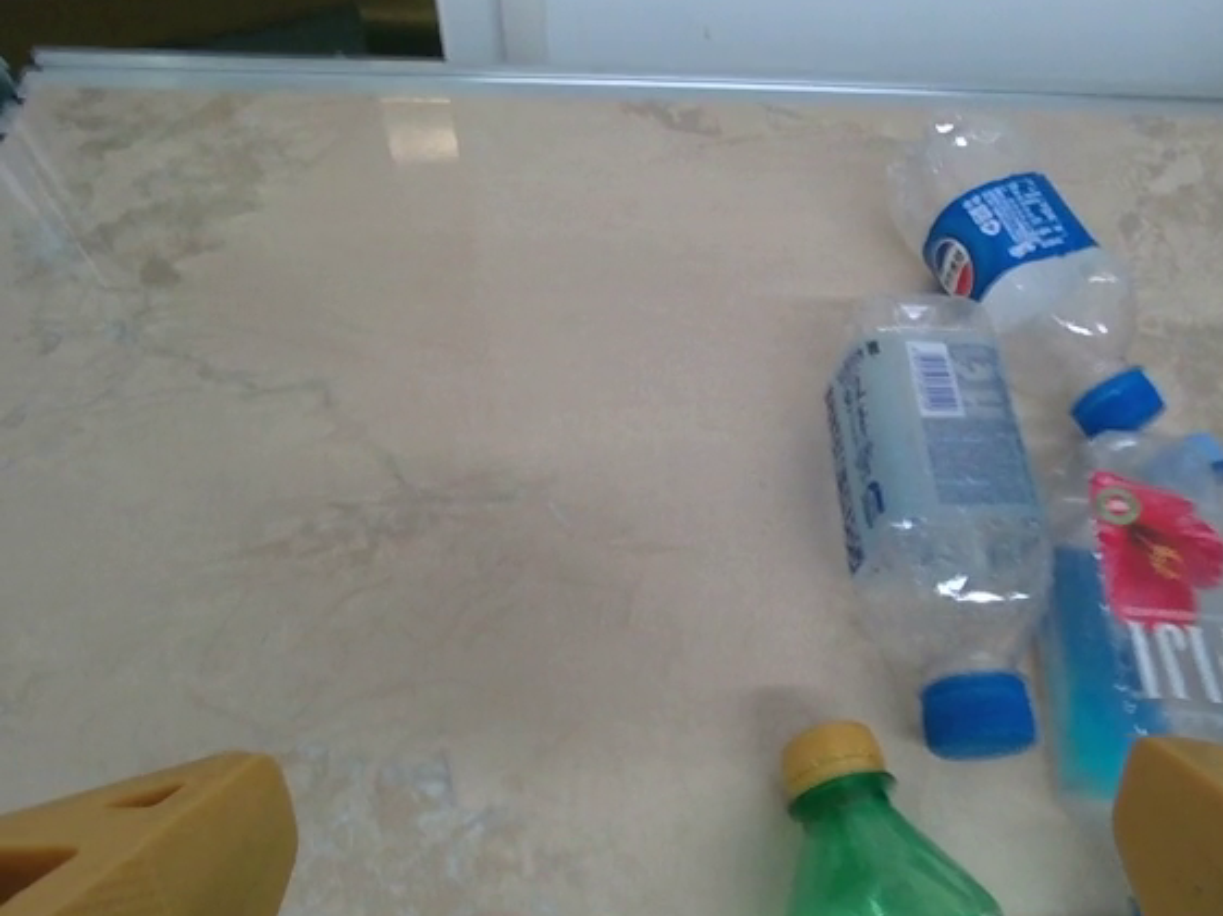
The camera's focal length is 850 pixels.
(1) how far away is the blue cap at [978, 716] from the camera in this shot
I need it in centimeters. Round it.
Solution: 24 centimeters.
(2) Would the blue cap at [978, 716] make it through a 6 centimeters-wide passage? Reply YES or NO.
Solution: YES.
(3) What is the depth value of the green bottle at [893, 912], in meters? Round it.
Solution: 0.20 meters.
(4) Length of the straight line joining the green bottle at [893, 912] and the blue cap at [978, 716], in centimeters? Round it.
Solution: 6 centimeters.
